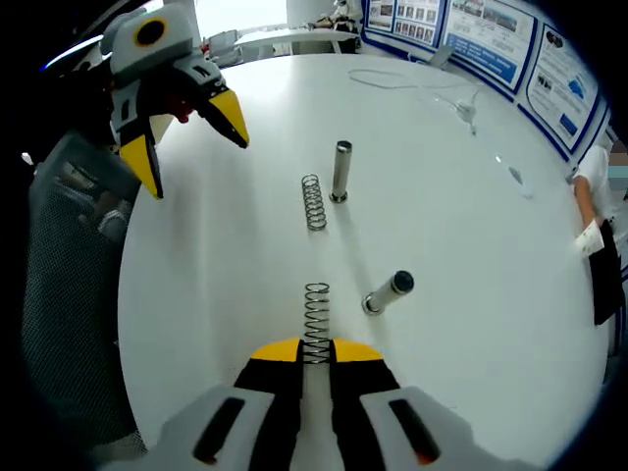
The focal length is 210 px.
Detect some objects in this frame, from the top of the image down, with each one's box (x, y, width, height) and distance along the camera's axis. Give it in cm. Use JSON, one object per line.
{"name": "white cable", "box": [348, 69, 136, 66], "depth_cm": 27.0}
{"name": "metal rod", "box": [330, 140, 22, 63], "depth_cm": 13.1}
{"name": "metal rod", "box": [362, 271, 52, 45], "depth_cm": 8.8}

